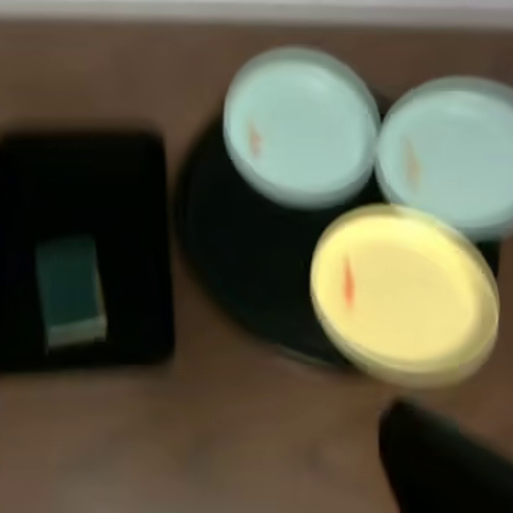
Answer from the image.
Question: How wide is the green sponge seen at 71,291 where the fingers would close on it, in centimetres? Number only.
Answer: 6.4

